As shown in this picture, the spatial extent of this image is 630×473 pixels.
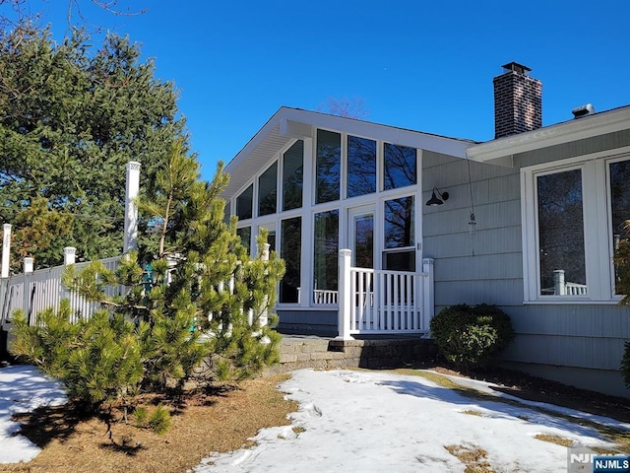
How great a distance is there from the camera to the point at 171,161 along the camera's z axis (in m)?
4.36

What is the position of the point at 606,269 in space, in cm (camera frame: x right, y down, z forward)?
(329, 37, 600)

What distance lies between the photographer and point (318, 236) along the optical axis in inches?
380

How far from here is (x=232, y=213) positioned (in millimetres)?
11812

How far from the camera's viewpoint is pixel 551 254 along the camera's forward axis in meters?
6.51

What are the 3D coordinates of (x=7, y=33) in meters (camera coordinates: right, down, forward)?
(-2.93, -1.94, 5.07)

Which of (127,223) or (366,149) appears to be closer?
(127,223)

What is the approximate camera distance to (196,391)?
4945 mm

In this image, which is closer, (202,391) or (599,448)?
(599,448)

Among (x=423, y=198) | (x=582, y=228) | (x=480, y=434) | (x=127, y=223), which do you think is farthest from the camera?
(x=423, y=198)

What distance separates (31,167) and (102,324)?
12367 millimetres

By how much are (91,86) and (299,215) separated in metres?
9.94

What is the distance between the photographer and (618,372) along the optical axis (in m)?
5.91

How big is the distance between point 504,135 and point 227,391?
523 cm

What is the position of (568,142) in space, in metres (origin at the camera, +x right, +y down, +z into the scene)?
(2.90, -1.08, 6.09)

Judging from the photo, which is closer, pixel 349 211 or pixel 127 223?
pixel 127 223

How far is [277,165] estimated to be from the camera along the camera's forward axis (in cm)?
1084

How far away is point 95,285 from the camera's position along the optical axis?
3.95 metres

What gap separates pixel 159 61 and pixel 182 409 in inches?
604

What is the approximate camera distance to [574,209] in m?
6.36

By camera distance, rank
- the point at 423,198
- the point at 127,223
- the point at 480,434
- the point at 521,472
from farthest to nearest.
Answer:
the point at 423,198
the point at 127,223
the point at 480,434
the point at 521,472

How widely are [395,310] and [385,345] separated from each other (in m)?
0.61

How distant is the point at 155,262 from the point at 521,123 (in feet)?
18.7
